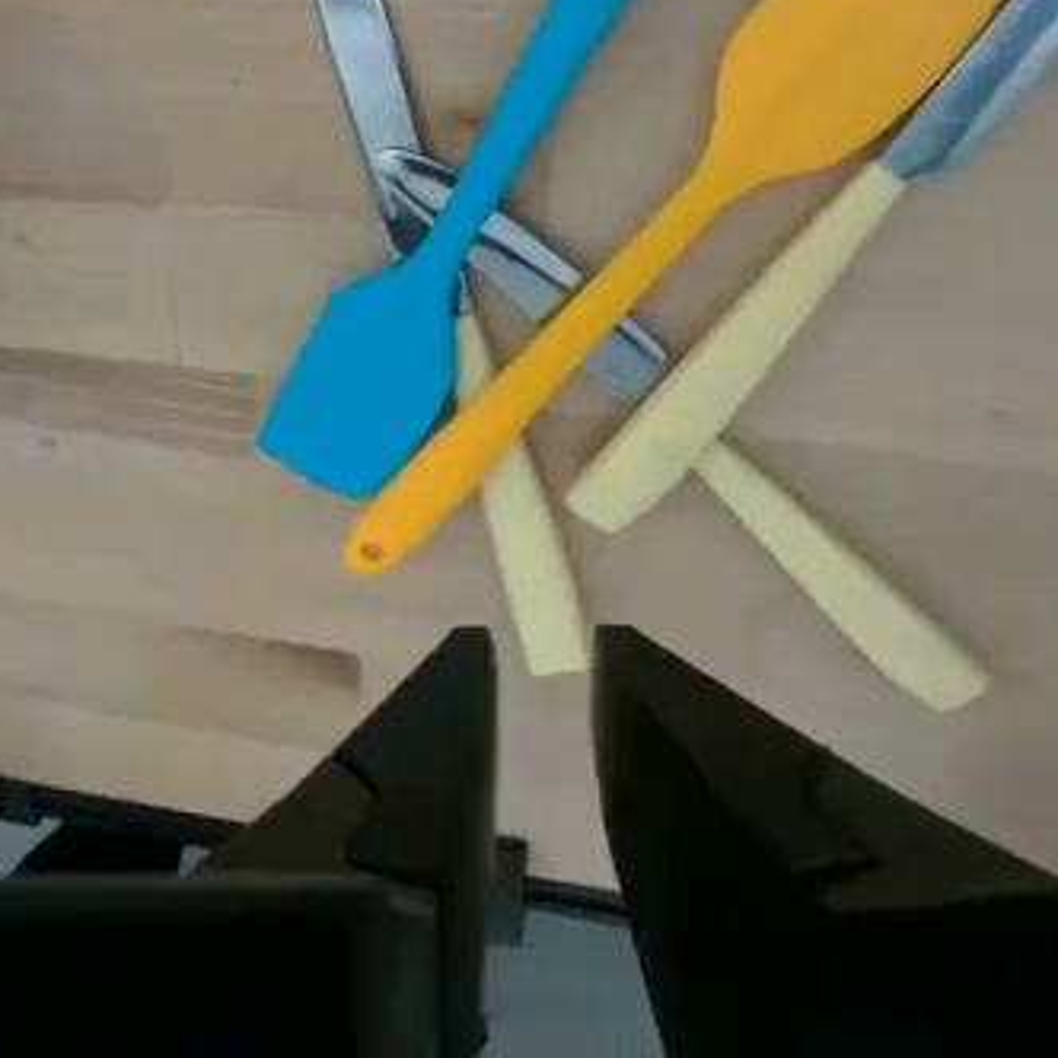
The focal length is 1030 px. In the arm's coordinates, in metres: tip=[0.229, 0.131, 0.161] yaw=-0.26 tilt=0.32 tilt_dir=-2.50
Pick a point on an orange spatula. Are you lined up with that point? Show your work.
Orange spatula: at (737, 148)
Going straight down, the gripper lands at: (627, 171)
Offset right in the picture ≈ 0.025 m
Offset up in the picture ≈ 0.009 m
Picture right, in the arm's axes = (cos(yaw), sin(yaw)) = (cos(-0.26), sin(-0.26)) = (0.966, -0.257)
Picture up, in the arm's axes = (-sin(yaw), cos(yaw)) = (0.257, 0.966)
Move = offset right × picture right + offset up × picture up = 0.025 × (0.966, -0.257) + 0.009 × (0.257, 0.966) = (0.026, 0.002) m
Goal = tip + move = (0.229, 0.131) + (0.026, 0.002) = (0.255, 0.133) m
Length of the move = √(0.026² + 0.002²) = 0.026 m
Lined up (within 0.02 m)? 0.026 ≥ 0.02, so no
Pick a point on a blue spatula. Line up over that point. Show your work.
Blue spatula: at (466, 215)
Going straight down, the gripper lands at: (627, 171)
Offset right in the picture ≈ -0.036 m
Offset up in the picture ≈ -0.009 m
Picture right, in the arm's axes = (cos(yaw), sin(yaw)) = (cos(-0.26), sin(-0.26)) = (0.966, -0.257)
Picture up, in the arm's axes = (-sin(yaw), cos(yaw)) = (0.257, 0.966)
Move = offset right × picture right + offset up × picture up = -0.036 × (0.966, -0.257) + (-0.009) × (0.257, 0.966) = (-0.037, 0.001) m
Goal = tip + move = (0.229, 0.131) + (-0.037, 0.001) = (0.192, 0.132) m
Length of the move = √((-0.037)² + 0.001²) = 0.037 m
Lined up before the move (within 0.02 m)? 0.037 ≥ 0.02, so no
